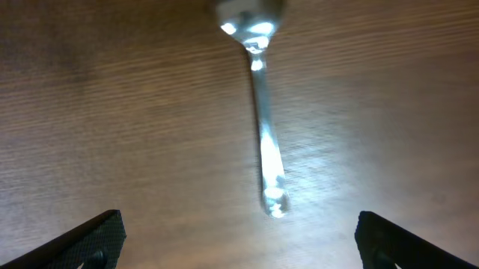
1. Based on the wrist camera, what up or down move of the end effector aligns it with the spoon near 248,17 in mm? A rough figure will do.
up 74 mm
2. I need to line up with the spoon near 248,17. How far sideways in mm? A rough figure will do.
right 6 mm
3. How far must I push the gripper forward so the fingertips line up with the spoon near 248,17 in mm? A rough figure will do.
72 mm
